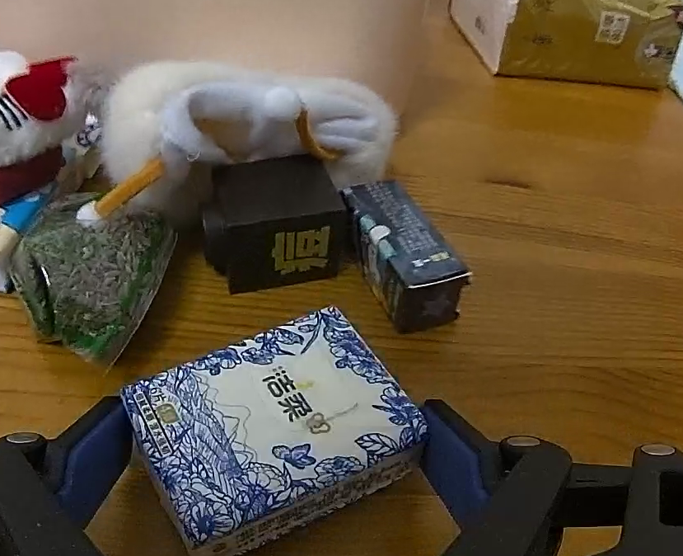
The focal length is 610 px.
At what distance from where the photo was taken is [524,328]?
0.210 meters

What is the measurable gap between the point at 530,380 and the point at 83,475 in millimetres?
144

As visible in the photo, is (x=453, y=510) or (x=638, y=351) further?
(x=638, y=351)

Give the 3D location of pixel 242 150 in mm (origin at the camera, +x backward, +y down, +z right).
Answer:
(-198, -42, -32)

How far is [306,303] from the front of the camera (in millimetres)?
208

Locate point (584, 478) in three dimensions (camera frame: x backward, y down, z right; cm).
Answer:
(-8.9, 3.2, 3.9)

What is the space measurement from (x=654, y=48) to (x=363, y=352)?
0.319m

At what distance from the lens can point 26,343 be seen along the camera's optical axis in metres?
0.183

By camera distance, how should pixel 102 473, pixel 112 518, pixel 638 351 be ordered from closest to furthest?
pixel 102 473
pixel 112 518
pixel 638 351

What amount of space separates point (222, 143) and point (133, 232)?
4.0 centimetres

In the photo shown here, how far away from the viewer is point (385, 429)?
0.422 feet

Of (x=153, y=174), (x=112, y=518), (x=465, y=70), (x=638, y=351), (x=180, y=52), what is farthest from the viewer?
(x=465, y=70)

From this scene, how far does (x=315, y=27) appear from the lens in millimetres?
220

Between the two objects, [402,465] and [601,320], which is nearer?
[402,465]

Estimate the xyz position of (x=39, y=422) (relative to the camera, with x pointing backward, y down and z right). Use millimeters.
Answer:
(-165, 44, -89)

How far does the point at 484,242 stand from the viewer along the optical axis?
239 mm

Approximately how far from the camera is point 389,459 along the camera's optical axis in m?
0.126

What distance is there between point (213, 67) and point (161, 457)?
0.121m

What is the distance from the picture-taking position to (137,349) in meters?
0.187

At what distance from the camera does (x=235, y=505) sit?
0.114 metres

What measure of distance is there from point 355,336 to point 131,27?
16.0 cm

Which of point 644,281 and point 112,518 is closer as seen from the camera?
point 112,518

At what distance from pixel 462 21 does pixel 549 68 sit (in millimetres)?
73
